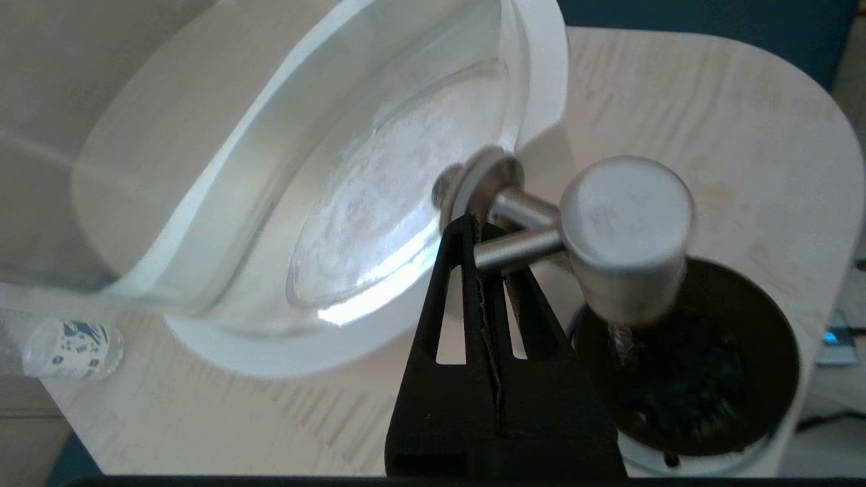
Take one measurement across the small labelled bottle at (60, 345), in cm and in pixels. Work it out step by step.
Physical size: about 6.5 cm
Opposite edges: (58, 377), (62, 320)
Apparent size = sqrt((62 - 58)^2 + (377 - 320)^2) = 57 px
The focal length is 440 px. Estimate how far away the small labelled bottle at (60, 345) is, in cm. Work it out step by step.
Depth = focal length * physical size / apparent size = 440 * 6.5 / 57 = 50.2 cm
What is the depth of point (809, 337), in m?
0.284
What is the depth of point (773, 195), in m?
0.319
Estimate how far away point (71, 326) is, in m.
0.519
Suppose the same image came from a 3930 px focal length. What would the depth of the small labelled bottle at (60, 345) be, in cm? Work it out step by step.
Depth = focal length * physical size / apparent size = 3930 * 6.5 / 57 = 448.2 cm
